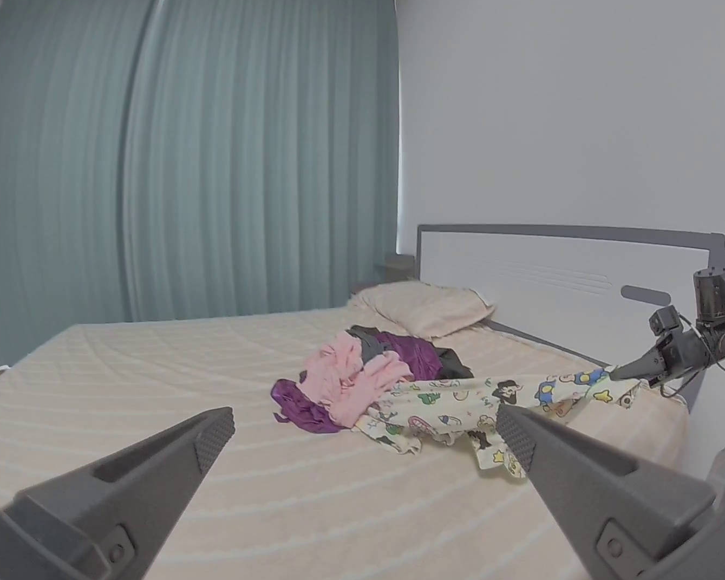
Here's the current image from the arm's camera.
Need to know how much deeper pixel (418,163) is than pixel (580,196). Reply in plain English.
The range offset of pixel (418,163) beyond pixel (580,196) is 0.90m.
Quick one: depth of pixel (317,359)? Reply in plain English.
Pixel (317,359) appears at a camera distance of 0.85m.
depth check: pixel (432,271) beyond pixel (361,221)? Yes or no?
no
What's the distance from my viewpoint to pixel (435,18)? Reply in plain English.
The z-distance from the camera to pixel (435,18) is 1.25m.
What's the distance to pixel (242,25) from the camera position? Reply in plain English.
The distance from the camera to pixel (242,25) is 1.27m.
